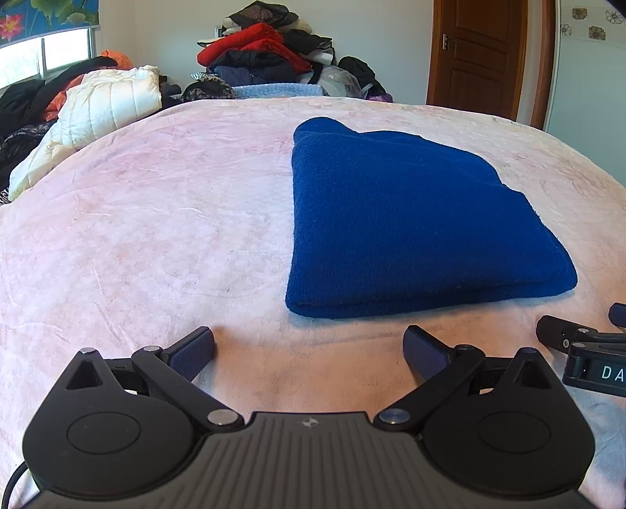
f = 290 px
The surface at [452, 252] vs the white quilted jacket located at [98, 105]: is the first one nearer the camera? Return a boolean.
true

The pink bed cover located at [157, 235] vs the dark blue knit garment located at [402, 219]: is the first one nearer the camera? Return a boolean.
false

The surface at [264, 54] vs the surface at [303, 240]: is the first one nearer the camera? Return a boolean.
false

